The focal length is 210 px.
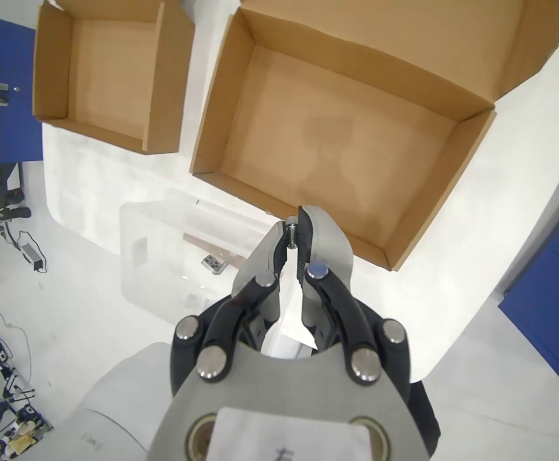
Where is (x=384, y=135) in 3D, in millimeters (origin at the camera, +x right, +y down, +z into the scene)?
(136, -115, 293)

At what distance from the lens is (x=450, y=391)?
1.092m

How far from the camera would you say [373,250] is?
0.309 metres

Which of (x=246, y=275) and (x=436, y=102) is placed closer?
(x=246, y=275)

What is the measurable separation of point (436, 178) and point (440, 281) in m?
0.171

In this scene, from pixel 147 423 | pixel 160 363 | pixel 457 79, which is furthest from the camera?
pixel 160 363

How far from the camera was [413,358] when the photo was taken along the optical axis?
370 mm

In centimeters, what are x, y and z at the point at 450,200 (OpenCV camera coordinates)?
(23.3, -2.5, 29.7)

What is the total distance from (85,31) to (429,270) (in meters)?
0.775

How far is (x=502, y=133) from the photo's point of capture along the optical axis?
0.264m

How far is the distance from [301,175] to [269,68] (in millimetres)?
163

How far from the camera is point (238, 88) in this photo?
1.012 feet

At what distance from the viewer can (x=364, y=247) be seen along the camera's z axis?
1.018 ft

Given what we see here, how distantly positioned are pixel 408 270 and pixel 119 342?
2.401 metres

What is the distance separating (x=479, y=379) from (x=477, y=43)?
5.212 feet

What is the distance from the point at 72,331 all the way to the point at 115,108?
8.737 feet

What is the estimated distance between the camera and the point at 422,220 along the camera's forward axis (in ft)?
0.836

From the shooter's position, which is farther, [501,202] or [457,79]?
[501,202]

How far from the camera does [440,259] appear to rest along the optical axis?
319 mm

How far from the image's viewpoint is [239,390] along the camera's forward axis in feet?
0.174

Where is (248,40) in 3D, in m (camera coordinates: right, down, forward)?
(-0.055, -0.246, 0.280)

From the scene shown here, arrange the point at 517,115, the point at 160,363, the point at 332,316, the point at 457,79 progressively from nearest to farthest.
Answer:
1. the point at 332,316
2. the point at 457,79
3. the point at 517,115
4. the point at 160,363

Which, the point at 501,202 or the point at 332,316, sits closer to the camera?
the point at 332,316
